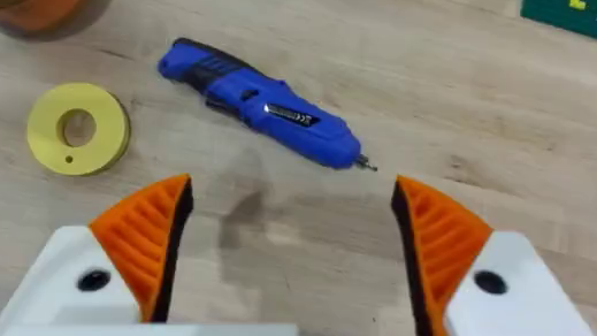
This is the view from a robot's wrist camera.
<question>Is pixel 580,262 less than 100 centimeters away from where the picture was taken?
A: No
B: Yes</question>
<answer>B</answer>
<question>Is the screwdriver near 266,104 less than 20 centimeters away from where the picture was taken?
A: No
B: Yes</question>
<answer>A</answer>
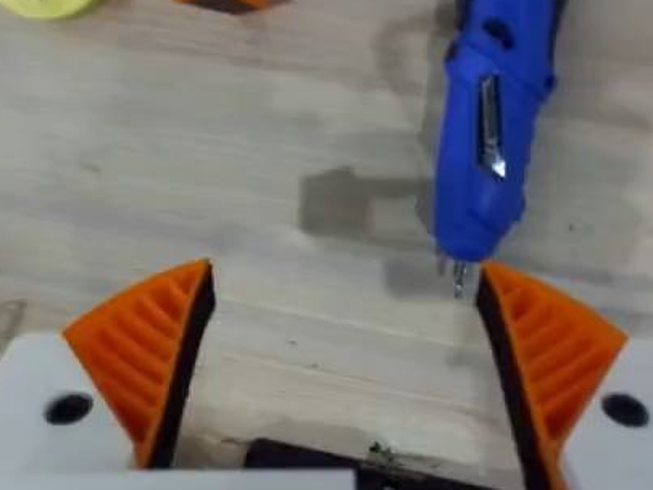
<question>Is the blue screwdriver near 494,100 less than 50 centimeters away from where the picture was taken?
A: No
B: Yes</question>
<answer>B</answer>
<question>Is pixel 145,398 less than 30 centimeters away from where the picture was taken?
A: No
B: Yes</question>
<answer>B</answer>
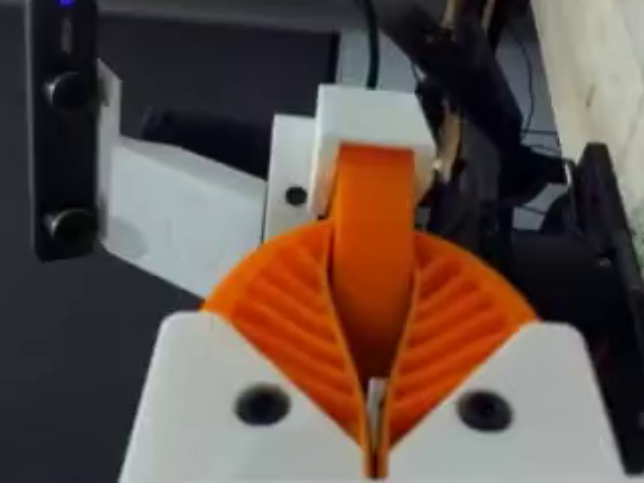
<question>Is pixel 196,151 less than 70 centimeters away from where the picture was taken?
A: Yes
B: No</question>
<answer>A</answer>
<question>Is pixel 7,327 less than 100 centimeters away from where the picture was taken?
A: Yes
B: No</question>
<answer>B</answer>
